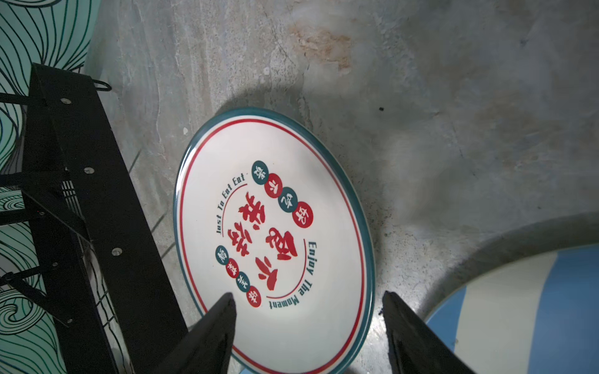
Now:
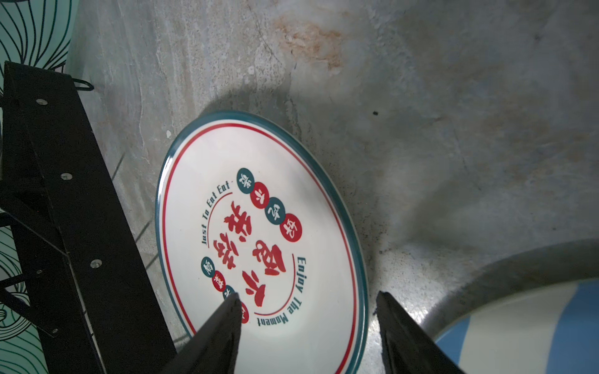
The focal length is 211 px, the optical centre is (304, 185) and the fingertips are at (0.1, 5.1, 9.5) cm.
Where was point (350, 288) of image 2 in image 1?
[358, 269]
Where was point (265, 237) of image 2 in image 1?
[277, 225]
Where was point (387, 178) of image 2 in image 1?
[392, 167]
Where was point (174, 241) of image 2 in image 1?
[190, 231]
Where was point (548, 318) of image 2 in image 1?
[534, 284]
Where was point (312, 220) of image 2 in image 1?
[323, 206]
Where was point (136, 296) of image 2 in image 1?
[153, 284]
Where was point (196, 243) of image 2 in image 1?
[211, 233]
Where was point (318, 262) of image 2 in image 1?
[328, 246]
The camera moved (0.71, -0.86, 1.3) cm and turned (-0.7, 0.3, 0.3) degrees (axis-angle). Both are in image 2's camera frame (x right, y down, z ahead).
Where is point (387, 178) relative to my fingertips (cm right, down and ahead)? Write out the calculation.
Match in image 1: (392, 167)
Lens distortion: small
Without the rotation = (392, 167) rotated by (0.7, -0.3, -0.3) degrees = (391, 164)
Shift in y = 164 - 178 = -14 px
Pixels from centre = 164 - 185 = -21 px
Depth = (focal length * move down - pixels from centre * move ahead) / shift = (211 * (-0.86) - (-21) * 1.3) / (-14) = (-181.46 - (-27.3)) / (-14) = -154.16 / (-14) = 11.0 cm
Right of the camera = (x - centre x) * depth / focal length = (387 - 304) * 11.0 / 211 = 4.3 cm
Down from the camera = (y - centre y) * depth / focal length = (178 - 185) * 11.0 / 211 = -0.4 cm
From the fingertips = (right, down, depth) - fingertips = (4.3, -0.4, 11.0) - (0.1, 5.1, 9.5) = (4.2, -5.5, 1.5) cm
Between the fingers? no
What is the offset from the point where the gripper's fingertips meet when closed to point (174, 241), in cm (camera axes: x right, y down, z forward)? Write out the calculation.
Match in image 1: (190, 231)
Lens distortion: small
Without the rotation = (190, 231) rotated by (0.7, -0.3, -0.3) degrees = (189, 229)
Shift in x = 189 - 174 = 15 px
Pixels from centre = 189 - 304 = -115 px
Depth = (focal length * move right - pixels from centre * move ahead) / shift = (211 * 0.71 - (-115) * 1.3) / 15 = (149.81 - (-149.5)) / 15 = 299.31 / 15 = 20.0 cm
Right of the camera ~ -12.4 cm
Down from the camera ~ 5.0 cm
From the fingertips = (right, down, depth) - fingertips = (-12.4, 5.0, 20.0) - (0.1, 5.1, 9.5) = (-12.5, -0.1, 10.5) cm
Between the fingers? no
